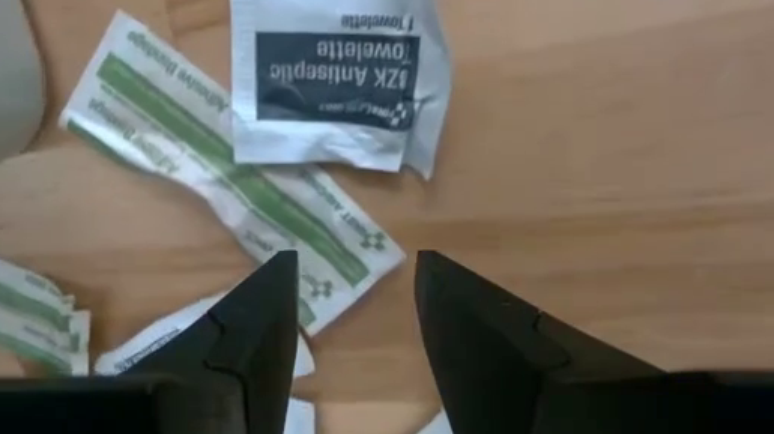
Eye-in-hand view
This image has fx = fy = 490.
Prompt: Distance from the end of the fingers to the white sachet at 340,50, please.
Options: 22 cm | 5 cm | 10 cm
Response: 5 cm

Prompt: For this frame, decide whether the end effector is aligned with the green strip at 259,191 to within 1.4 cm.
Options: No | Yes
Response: No

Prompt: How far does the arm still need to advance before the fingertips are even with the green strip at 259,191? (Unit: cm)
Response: 2 cm

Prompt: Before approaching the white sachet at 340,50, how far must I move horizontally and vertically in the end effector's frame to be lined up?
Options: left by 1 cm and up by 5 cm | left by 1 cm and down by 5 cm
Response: left by 1 cm and up by 5 cm

